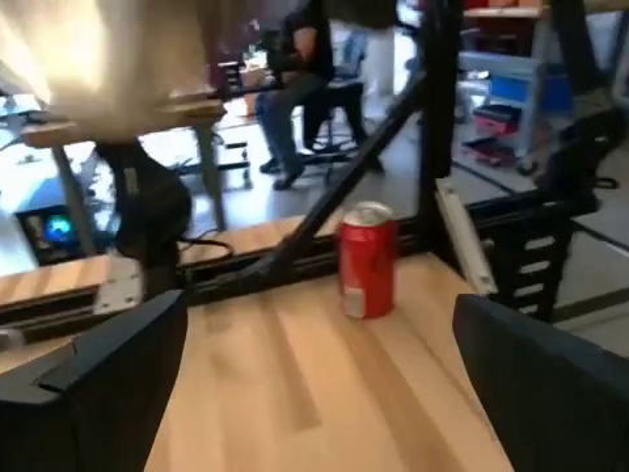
[request] In this photo, does the surface at (x=359, y=435) lie less than 18 cm from the point the shot was taken from?
[reply] No
[request] Determine the distance from the surface at (x=243, y=378) to the surface at (x=30, y=348). Round it.
[reply] About 27 cm
[request] How far is the surface at (x=361, y=294) from where the picture was taken? Round it.
[reply] About 46 cm
[request] At what distance from the camera does the surface at (x=465, y=219) appear? Round it.
[reply] About 54 cm
[request] Which is closer to where the photo was taken from, the surface at (x=243, y=378) or the surface at (x=81, y=241)?
[reply] The surface at (x=243, y=378)
[request] How much distance separates the camera from the surface at (x=257, y=329)? Round it.
[reply] About 48 cm
[request] Say how far the surface at (x=465, y=219) is from the surface at (x=81, y=241). Round it.
[reply] About 176 cm
